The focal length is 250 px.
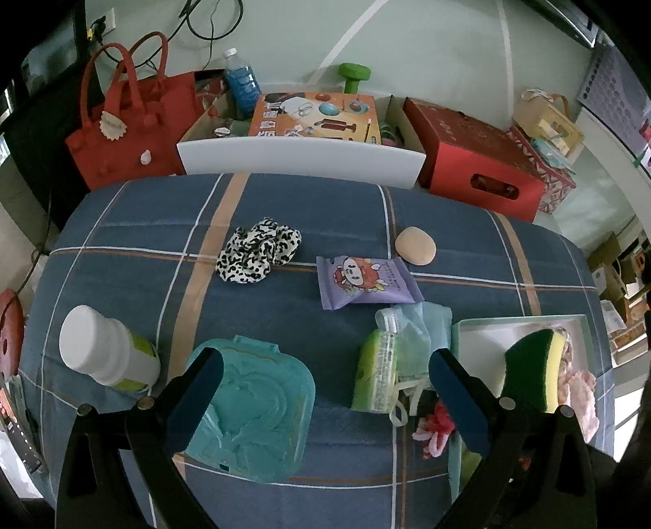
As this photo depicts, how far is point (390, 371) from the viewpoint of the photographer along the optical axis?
0.564 feet

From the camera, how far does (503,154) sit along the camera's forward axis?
39.5 cm

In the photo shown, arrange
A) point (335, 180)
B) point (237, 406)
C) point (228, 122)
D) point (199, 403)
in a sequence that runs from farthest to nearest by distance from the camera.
1. point (228, 122)
2. point (335, 180)
3. point (237, 406)
4. point (199, 403)

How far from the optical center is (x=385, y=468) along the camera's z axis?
0.554ft

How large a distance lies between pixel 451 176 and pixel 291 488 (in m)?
0.518

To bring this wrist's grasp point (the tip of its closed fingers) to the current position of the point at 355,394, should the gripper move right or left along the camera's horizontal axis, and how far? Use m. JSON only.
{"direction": "right", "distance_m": 0.026}

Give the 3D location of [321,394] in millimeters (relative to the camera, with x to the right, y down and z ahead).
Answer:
(-3, 98, 200)

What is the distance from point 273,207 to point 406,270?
17.5cm

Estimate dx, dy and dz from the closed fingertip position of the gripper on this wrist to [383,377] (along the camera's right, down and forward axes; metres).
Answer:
(0.043, 0.036, 0.039)

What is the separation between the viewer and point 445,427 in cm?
16.5

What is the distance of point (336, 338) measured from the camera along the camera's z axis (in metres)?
0.226

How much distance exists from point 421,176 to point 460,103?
31.7 centimetres

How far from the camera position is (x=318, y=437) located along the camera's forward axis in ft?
0.597

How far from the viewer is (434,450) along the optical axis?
159mm

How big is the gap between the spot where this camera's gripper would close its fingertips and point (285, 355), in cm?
2.6

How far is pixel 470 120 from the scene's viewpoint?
467 millimetres

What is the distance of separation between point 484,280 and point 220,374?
30.7 centimetres

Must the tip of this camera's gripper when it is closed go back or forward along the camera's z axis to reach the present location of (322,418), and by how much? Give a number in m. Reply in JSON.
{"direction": "forward", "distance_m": 0.060}

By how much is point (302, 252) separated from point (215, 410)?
0.186m

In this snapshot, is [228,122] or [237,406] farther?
[228,122]

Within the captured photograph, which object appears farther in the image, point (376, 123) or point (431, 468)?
point (376, 123)

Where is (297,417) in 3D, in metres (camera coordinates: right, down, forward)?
(-0.015, 0.074, 0.120)

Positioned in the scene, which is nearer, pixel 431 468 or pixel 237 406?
pixel 237 406

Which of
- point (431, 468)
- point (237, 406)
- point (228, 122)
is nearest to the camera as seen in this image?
point (237, 406)

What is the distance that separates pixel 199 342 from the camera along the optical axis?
0.211 metres

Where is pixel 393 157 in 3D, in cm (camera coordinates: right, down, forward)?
(10.5, -18.7, 34.0)

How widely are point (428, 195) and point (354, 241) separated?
16.5cm
